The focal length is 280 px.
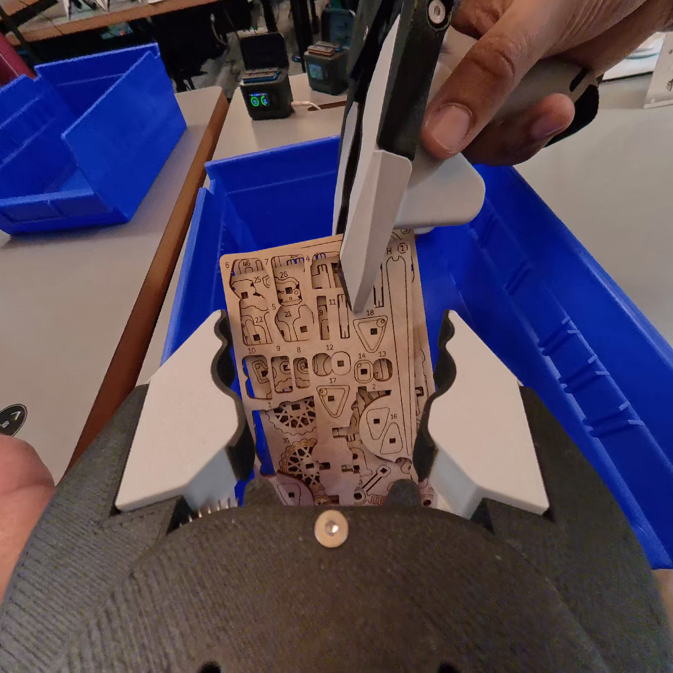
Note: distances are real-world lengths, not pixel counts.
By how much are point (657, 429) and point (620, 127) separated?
44.5 centimetres

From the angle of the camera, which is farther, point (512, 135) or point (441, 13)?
point (512, 135)

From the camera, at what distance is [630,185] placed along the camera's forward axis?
11.84 inches

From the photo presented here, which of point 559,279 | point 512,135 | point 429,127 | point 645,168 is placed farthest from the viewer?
point 645,168

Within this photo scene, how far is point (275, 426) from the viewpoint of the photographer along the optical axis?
146mm

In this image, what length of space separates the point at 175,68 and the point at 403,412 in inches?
91.75

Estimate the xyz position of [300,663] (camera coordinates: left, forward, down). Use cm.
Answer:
(0.5, 3.7, 4.3)

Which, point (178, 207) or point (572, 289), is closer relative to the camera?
point (572, 289)

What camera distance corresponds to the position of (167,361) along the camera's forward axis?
95 mm

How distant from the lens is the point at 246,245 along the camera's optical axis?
0.882 ft

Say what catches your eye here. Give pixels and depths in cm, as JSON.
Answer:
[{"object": "long blue bin", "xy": [546, 291], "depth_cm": 16.1}]

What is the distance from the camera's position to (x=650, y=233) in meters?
0.266

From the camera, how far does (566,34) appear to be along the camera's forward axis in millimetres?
104

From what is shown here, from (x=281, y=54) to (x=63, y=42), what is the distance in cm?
172.0

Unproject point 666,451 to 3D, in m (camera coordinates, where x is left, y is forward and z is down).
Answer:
(-0.131, 0.112, 0.046)

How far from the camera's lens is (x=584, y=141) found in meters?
0.349

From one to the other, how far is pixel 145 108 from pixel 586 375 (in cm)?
57.7

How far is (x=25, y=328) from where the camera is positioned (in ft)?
0.963
